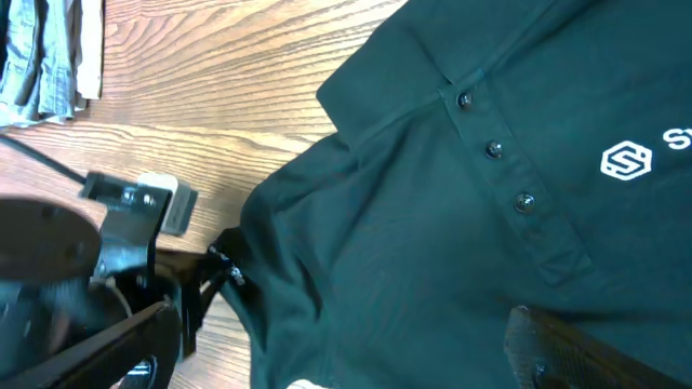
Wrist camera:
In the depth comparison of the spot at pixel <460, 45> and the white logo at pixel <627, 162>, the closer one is the white logo at pixel <627, 162>.
